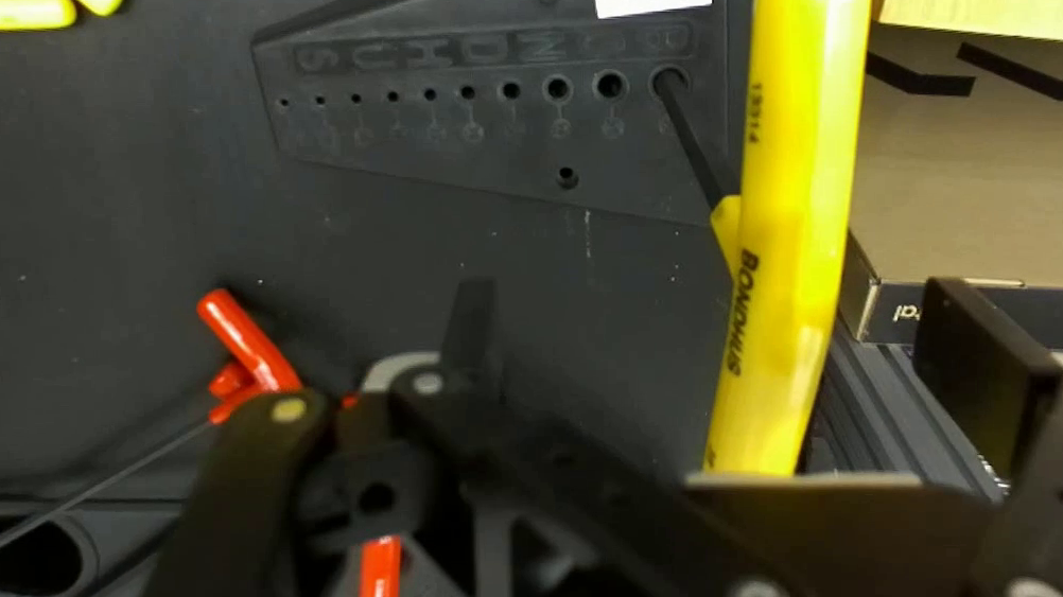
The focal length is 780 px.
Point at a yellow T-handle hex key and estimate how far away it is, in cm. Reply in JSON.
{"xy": [797, 185], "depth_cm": 13.7}
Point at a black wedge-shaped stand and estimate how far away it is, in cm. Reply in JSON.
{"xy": [468, 77], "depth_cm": 31.3}
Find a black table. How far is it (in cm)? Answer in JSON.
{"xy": [139, 152], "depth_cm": 35.6}
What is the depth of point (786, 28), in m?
0.13
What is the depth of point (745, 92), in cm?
35.2
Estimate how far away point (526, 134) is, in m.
0.32
